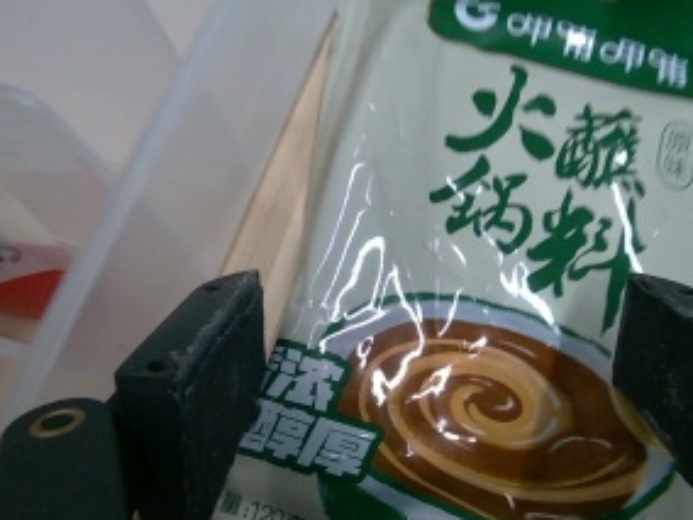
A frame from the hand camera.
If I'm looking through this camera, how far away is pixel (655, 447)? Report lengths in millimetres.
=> 92 millimetres
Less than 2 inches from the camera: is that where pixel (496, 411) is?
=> No
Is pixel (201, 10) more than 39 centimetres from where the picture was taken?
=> No
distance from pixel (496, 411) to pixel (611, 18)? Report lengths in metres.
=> 0.112 metres
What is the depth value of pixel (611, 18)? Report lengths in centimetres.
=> 14.1 centimetres
